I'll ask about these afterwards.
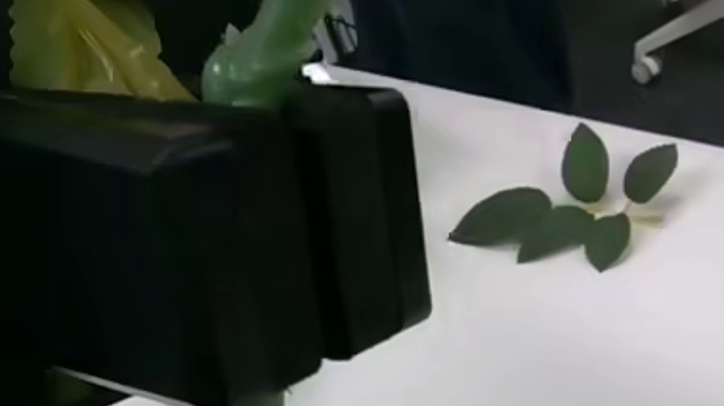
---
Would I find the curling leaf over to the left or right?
Right
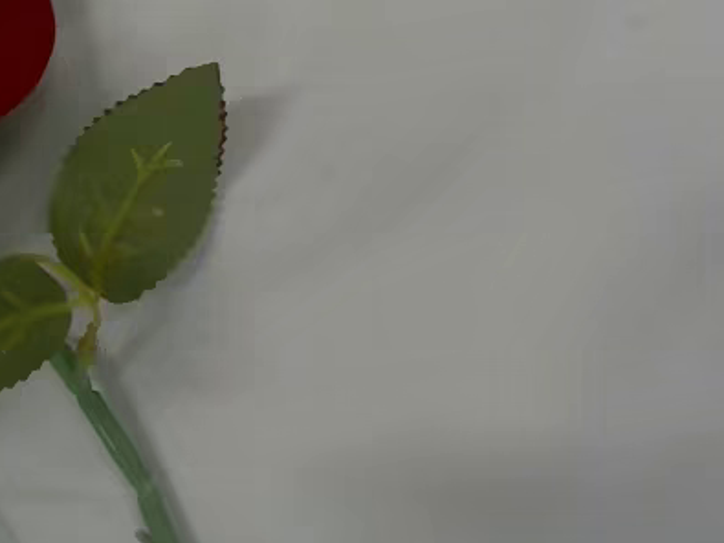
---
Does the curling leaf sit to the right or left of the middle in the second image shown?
Left
